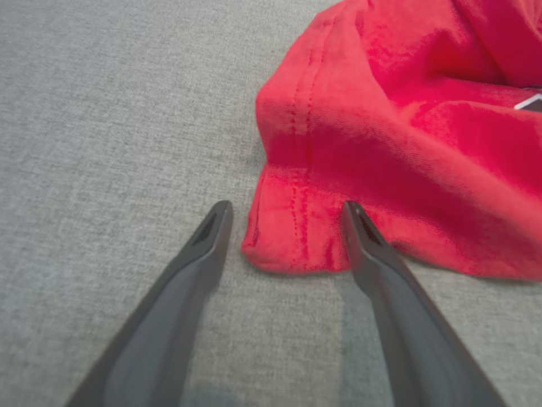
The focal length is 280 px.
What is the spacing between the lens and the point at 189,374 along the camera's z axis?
0.254ft

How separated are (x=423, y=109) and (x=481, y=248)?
7.7cm

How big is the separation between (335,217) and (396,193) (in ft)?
0.076

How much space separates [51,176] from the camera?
3.86 inches

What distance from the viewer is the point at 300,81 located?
0.302ft

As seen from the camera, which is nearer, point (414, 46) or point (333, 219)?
point (333, 219)

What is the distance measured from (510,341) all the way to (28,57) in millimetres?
237

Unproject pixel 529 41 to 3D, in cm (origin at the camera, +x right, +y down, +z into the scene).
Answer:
(12.2, -7.7, 11.8)

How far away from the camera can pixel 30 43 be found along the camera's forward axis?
5.26 inches

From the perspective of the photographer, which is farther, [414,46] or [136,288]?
[414,46]

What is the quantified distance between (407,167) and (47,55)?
0.171 metres

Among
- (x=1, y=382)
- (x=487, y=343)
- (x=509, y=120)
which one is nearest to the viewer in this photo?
(x=1, y=382)

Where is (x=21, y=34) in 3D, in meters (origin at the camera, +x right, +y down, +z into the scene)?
(-0.131, -0.089, 0.137)

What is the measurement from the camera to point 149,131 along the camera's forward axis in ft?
0.373

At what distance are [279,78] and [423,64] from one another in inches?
3.51

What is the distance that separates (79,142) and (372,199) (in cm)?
11.5

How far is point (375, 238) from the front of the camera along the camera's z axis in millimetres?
85

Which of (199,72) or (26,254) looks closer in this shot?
(26,254)

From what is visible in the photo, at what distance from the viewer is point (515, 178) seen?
113 mm

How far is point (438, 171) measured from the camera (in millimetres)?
85

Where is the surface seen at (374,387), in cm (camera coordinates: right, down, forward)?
(3.1, 5.5, 8.2)

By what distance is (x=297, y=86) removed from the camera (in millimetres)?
90

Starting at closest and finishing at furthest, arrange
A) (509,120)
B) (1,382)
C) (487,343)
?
(1,382) < (487,343) < (509,120)
